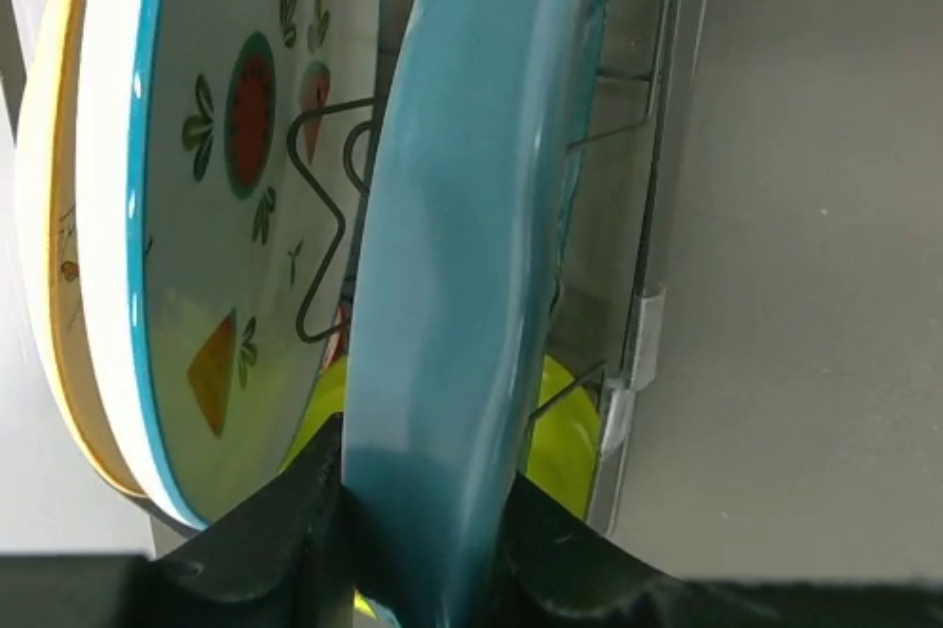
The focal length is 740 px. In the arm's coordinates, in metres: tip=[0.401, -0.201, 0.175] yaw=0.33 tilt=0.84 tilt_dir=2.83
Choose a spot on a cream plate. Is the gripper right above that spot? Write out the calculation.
Cream plate: pixel (249, 63)
Spot straight below the gripper: (703, 260)
Error right in the image ≈ -0.066 m
Error up in the image ≈ 0.067 m
Image right, in the arm's axes = (cos(yaw), sin(yaw)) = (cos(0.33), sin(0.33)) = (0.946, 0.324)
Image up, in the arm's axes = (-sin(yaw), cos(yaw)) = (-0.324, 0.946)
Move = error right · image right + error up · image up = -0.066 · (0.946, 0.324) + 0.067 · (-0.324, 0.946) = (-0.084, 0.042) m
New position = tip + move = (0.401, -0.201) + (-0.084, 0.042) = (0.317, -0.159) m
Length of the move = √((-0.084)² + 0.042²) = 0.094 m
Lined up (within 0.02 m)? 0.094 ≥ 0.02, so no
